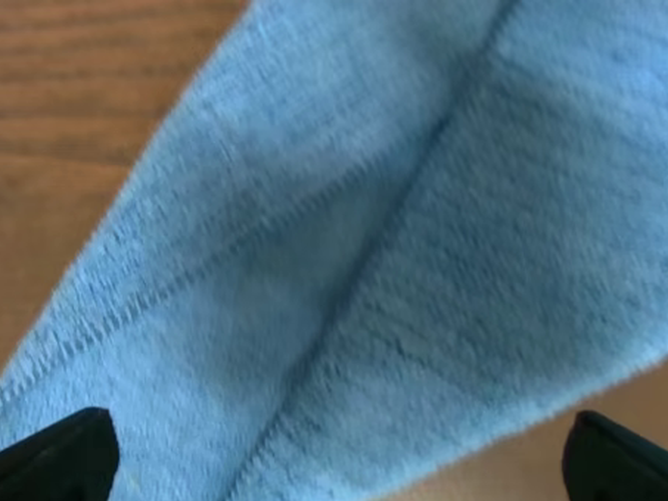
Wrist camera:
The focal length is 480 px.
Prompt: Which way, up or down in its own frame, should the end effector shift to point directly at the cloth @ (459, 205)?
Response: up

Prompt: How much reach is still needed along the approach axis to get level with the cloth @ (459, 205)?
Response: approximately 0.069 m

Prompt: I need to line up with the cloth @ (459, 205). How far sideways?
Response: 0.038 m right

